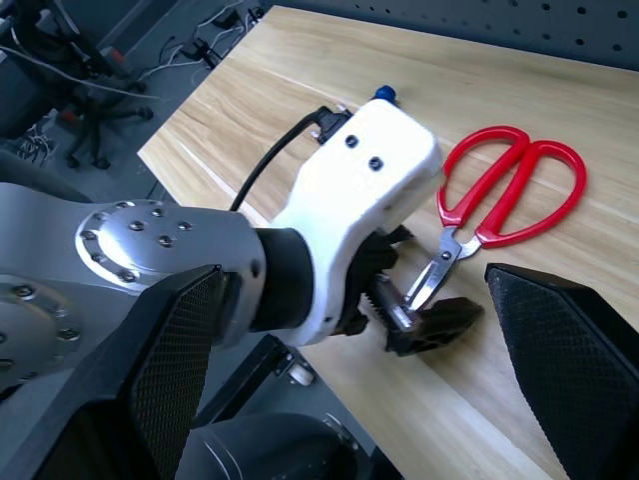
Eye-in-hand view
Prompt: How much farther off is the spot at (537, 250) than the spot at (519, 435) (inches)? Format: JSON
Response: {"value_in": 1.5}

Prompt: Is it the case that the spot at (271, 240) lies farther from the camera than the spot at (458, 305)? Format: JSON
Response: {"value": false}

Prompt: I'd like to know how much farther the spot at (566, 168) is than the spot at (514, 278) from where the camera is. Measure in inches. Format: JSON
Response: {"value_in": 6.6}

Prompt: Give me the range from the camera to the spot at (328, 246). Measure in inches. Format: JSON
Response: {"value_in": 6.5}

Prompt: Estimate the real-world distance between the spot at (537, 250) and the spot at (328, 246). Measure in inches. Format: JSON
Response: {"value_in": 6.0}

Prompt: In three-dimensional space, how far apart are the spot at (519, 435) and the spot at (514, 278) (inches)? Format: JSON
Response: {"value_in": 6.3}

